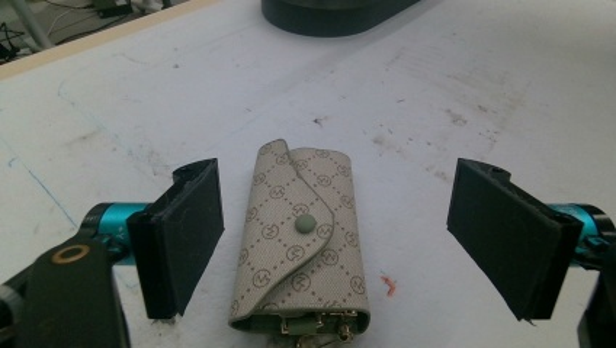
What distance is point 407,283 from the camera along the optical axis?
0.17 metres

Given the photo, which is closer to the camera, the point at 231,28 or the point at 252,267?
the point at 252,267

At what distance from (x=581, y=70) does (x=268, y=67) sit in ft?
1.05

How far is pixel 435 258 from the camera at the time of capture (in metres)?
0.18

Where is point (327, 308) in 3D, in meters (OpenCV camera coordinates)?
(0.008, 0.058, 0.135)

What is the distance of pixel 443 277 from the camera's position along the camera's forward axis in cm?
17.2

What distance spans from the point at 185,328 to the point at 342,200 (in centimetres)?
10.2

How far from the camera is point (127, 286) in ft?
0.54

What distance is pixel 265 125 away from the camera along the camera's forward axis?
0.820ft

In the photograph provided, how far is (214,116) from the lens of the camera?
255 mm

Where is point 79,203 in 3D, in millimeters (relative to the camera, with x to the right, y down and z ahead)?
(-144, 19, 196)

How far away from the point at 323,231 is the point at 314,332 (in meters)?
0.04

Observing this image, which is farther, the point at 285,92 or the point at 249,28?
the point at 249,28

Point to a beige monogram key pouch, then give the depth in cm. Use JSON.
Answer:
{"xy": [302, 245], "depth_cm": 14.7}

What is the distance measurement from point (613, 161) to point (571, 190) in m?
0.06

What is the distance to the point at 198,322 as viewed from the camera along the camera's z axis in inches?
6.03

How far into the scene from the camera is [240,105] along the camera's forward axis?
0.872 ft

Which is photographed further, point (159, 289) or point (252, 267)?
point (252, 267)
